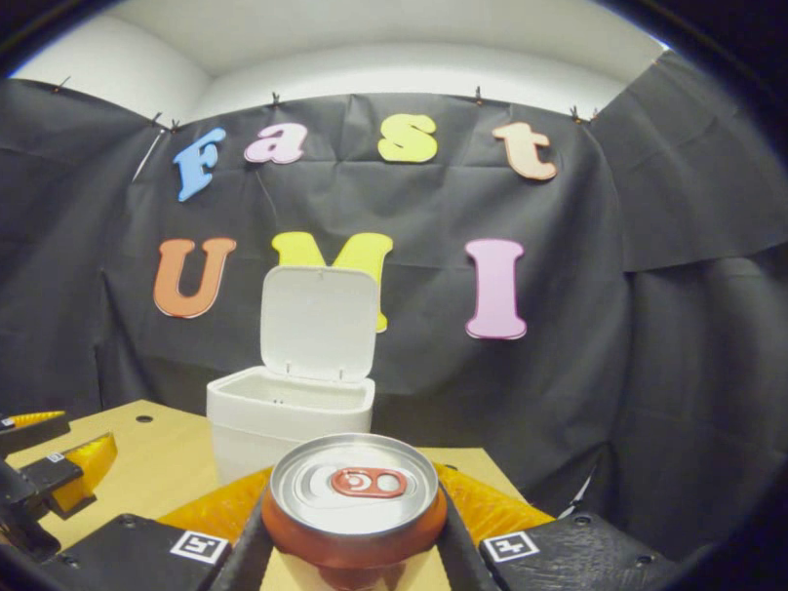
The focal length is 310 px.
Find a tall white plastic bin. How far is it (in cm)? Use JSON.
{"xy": [334, 294], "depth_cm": 48.3}
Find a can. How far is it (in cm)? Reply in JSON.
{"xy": [351, 498], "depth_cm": 8.9}
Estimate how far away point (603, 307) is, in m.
0.669
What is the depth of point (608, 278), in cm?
65.9
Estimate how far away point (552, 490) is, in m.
0.707
